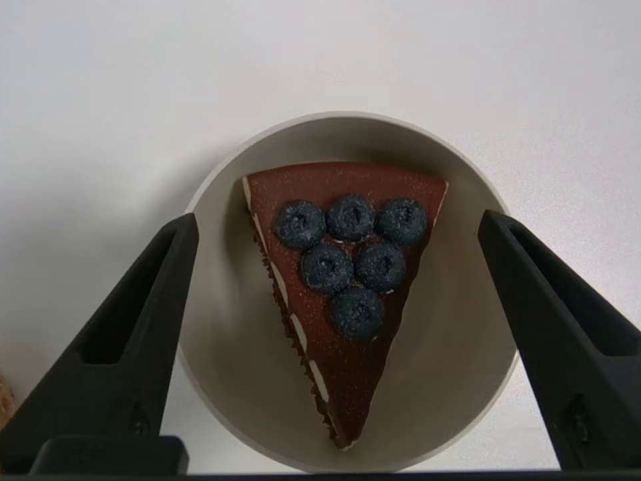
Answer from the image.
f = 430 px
Q: What depth would a depth sensor at the camera report for the bowl at (450, 375), in centimetres? A rough figure will do. Answer in JSON.
A: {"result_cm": 16}
Q: please estimate depth for the cake slice at (338, 293)
I need it in centimetres. A rough figure will do. Answer in JSON.
A: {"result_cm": 15}
Q: What depth does the camera see point (437, 94) at, in centimetres? A rough figure will do. Answer in JSON.
A: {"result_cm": 22}
Q: Point (461, 39) — depth, in centimetres? A rough figure will do. Answer in JSON.
A: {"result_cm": 23}
Q: Does the gap between the lens and point (31, 103) exceed 40 cm? Answer in JSON.
A: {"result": false}
